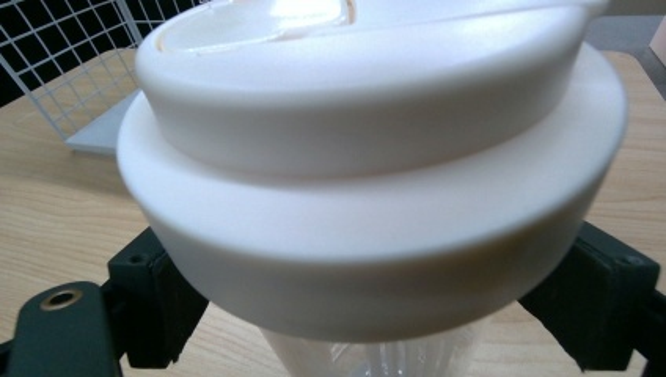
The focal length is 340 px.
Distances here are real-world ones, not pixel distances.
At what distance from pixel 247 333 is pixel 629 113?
36.7cm

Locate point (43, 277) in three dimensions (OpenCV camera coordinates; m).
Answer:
(-0.219, 0.068, 0.257)

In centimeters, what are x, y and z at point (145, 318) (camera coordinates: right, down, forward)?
(-3.9, 2.7, 7.0)

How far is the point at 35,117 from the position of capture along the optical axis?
1.531ft

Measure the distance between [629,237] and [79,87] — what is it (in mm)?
682

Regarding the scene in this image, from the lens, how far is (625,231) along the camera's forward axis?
0.721ft

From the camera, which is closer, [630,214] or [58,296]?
[58,296]

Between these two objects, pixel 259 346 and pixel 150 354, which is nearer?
pixel 150 354

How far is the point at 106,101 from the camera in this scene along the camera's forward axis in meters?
0.470

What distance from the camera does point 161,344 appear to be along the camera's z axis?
0.072 m

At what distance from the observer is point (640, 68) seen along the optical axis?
0.355m

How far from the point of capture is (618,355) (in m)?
0.068

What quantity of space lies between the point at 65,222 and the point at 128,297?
302mm

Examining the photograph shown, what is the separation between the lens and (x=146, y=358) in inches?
2.91

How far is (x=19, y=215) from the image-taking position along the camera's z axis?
315 mm

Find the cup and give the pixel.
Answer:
[369, 157]

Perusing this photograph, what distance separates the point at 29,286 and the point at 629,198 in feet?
1.440

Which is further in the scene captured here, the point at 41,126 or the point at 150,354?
the point at 41,126
